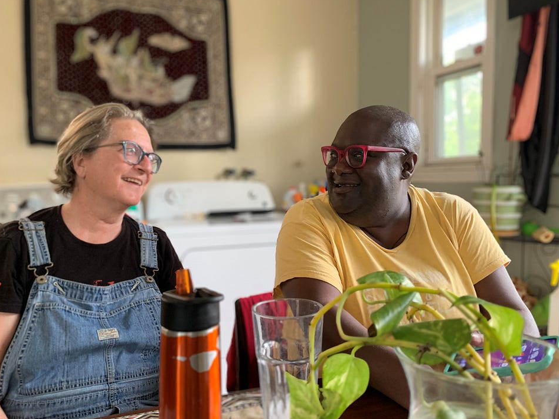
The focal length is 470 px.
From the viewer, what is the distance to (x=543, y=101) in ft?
6.62

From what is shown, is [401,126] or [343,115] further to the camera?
[343,115]

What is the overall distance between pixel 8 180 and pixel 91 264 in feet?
5.89

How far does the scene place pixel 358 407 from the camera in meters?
0.76

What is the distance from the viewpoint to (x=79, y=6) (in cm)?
257

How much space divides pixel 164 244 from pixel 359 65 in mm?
2446

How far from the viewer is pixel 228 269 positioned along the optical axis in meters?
2.24

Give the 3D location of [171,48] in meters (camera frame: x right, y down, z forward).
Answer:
(-0.64, -0.95, 2.79)

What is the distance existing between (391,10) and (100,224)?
2462 millimetres

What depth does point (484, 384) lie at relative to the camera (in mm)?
389

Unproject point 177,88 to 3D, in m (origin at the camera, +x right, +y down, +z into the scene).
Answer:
(-0.61, -0.72, 2.81)

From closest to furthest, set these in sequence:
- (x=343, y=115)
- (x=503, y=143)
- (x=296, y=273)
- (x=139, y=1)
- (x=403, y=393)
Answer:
(x=403, y=393)
(x=296, y=273)
(x=343, y=115)
(x=503, y=143)
(x=139, y=1)

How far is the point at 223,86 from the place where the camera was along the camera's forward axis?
115 inches

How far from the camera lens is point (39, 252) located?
1.01 metres

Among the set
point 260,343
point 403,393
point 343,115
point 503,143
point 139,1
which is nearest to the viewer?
point 260,343

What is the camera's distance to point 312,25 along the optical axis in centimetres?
314

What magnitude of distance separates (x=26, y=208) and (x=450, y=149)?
2.21 metres

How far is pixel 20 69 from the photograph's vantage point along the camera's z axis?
2.49 meters

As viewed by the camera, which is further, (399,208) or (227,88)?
(227,88)

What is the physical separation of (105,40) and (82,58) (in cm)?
17

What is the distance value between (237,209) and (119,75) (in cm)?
102

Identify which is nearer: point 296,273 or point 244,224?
point 296,273

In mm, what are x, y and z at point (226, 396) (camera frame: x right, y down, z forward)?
(-89, 312, 784)
